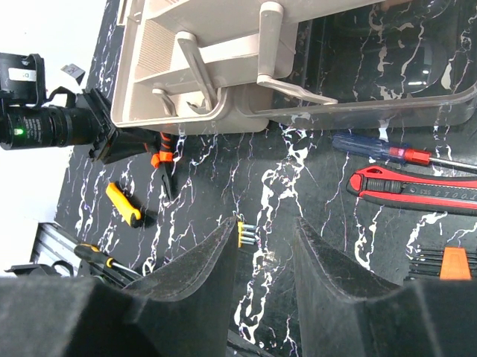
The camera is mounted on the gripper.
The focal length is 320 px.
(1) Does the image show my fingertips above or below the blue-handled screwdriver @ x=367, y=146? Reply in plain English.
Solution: The fingertips appear below the blue-handled screwdriver @ x=367, y=146 in the image.
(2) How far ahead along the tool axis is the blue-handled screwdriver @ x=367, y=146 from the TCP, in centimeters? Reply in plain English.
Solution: Along where the gripper points, the separation between its tips and the blue-handled screwdriver @ x=367, y=146 is 16.2 cm.
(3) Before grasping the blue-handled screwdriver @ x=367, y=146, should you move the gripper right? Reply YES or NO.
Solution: YES.
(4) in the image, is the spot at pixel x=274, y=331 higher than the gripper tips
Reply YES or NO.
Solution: NO.
